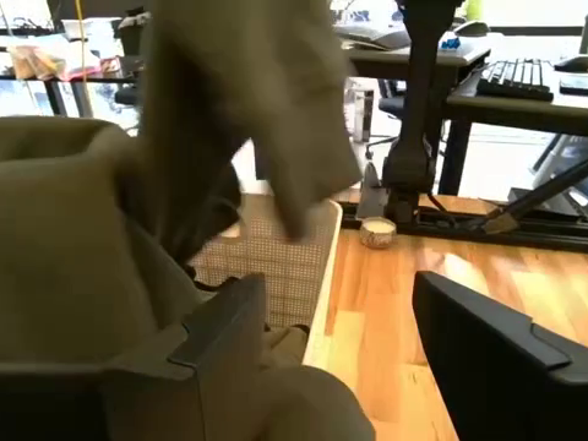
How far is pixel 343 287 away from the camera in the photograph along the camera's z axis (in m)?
0.624

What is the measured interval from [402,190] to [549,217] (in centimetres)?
30.2

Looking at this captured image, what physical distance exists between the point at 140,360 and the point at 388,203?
0.736 metres

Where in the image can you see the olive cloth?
[47,246]

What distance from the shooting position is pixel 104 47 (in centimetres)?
234.0

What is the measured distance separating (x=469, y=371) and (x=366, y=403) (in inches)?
16.26

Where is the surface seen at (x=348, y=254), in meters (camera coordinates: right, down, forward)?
(0.096, 0.060, 0.701)

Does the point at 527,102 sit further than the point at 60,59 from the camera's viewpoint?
No

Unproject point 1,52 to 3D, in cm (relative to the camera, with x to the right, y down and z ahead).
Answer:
(-153.4, -88.4, 206.8)

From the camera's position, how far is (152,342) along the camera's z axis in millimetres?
67

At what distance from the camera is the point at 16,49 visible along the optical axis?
6.484 ft

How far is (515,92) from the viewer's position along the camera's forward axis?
36.00 inches

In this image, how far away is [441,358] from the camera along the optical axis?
0.087 meters

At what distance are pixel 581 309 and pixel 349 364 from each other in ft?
1.196

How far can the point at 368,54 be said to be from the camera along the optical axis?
104.0 cm

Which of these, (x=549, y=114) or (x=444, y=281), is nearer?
(x=444, y=281)

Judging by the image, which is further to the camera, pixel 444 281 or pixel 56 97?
pixel 56 97

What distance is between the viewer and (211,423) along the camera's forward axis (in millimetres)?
65
